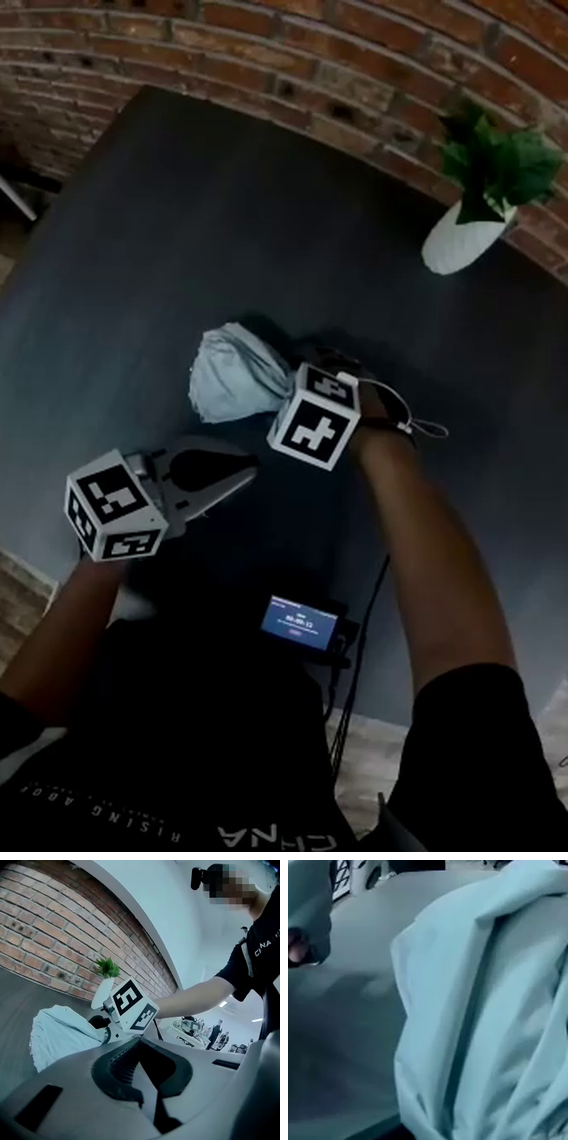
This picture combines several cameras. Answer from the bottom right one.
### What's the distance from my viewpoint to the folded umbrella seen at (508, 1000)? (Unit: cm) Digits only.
6.2

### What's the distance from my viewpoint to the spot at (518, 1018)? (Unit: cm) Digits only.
5.9

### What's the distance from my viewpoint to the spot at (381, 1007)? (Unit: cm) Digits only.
19.8

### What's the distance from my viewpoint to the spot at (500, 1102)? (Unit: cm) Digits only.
5.9

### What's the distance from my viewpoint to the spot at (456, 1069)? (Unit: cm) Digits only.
7.0

